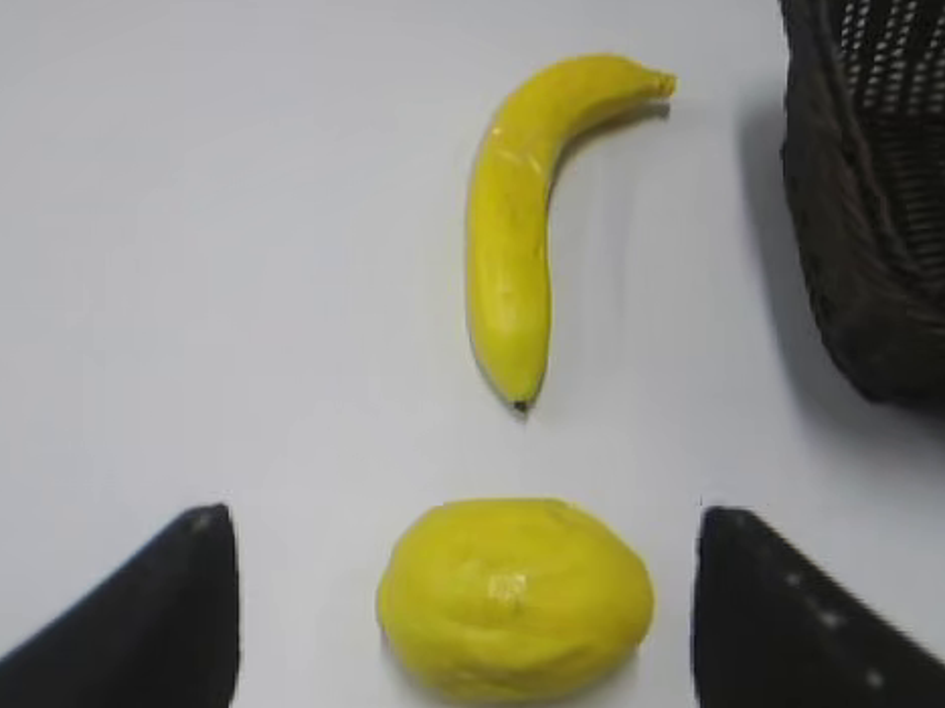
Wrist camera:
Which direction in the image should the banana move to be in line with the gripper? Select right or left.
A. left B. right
A
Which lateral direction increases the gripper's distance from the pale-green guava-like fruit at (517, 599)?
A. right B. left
B
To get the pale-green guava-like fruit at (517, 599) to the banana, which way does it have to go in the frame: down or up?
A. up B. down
A
